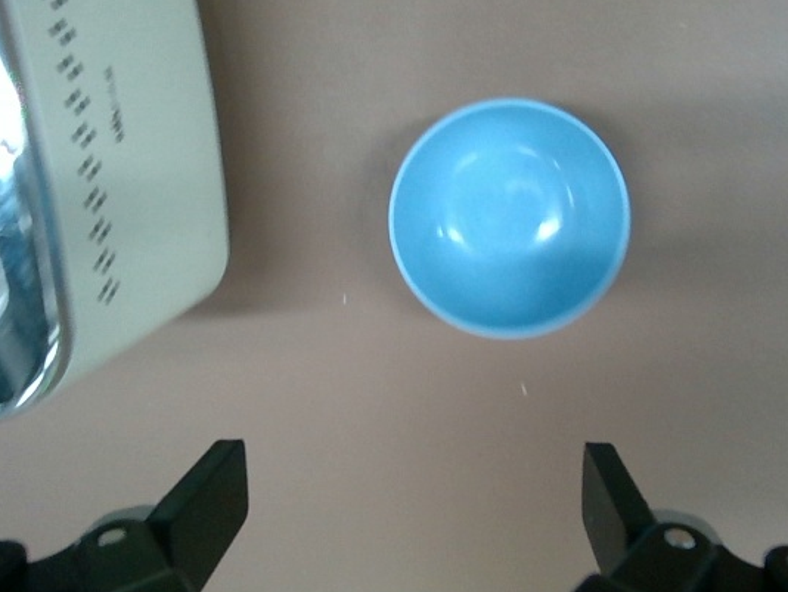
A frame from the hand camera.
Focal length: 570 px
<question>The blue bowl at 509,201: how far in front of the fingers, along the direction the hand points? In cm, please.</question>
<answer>19.2 centimeters.</answer>
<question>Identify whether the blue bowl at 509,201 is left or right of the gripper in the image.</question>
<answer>Right.</answer>
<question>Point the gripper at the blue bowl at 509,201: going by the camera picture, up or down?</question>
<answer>Up.</answer>
